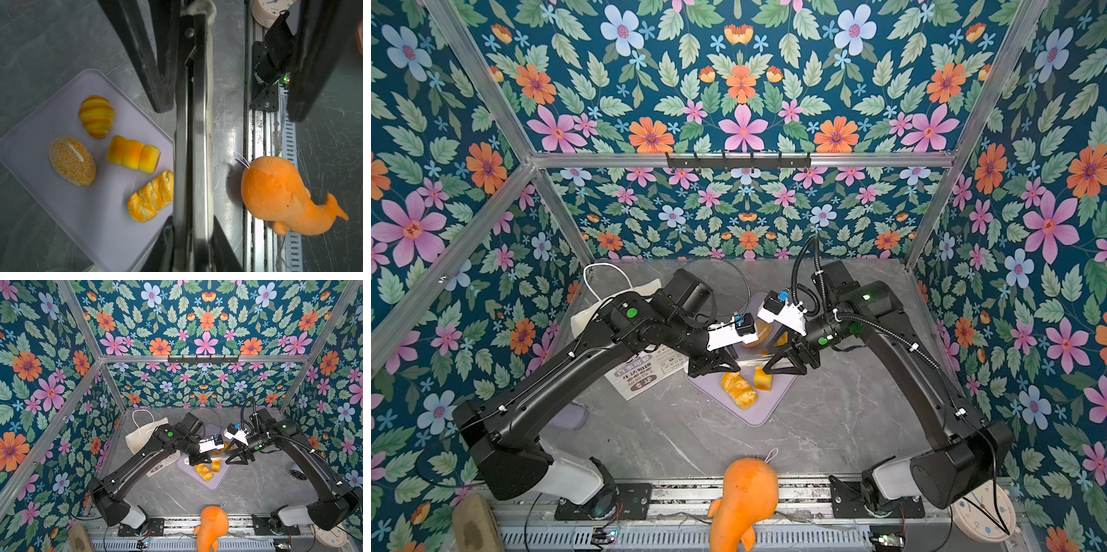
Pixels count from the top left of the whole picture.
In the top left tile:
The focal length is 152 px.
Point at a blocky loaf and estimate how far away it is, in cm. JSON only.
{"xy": [133, 154], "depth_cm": 28.2}
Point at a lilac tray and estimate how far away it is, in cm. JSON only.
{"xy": [38, 132], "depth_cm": 34.0}
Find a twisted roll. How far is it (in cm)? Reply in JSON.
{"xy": [150, 196], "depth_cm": 29.5}
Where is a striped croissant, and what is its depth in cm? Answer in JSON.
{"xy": [97, 116], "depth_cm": 31.7}
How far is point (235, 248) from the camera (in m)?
0.334
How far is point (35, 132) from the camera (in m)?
0.340
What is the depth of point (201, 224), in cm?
7.3
